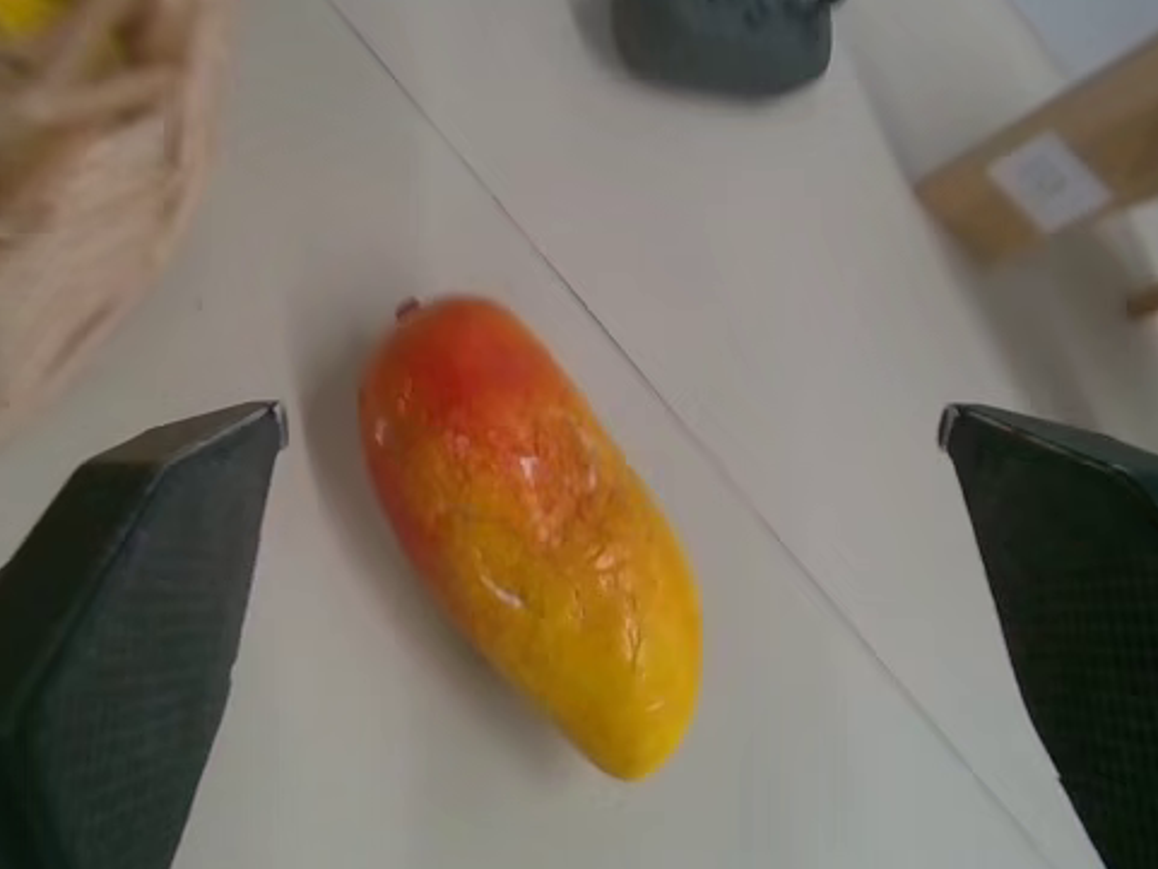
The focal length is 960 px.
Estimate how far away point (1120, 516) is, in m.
0.072
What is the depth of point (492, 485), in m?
0.204
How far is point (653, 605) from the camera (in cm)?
21.2
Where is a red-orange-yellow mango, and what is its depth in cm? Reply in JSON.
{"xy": [528, 530], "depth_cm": 20.4}
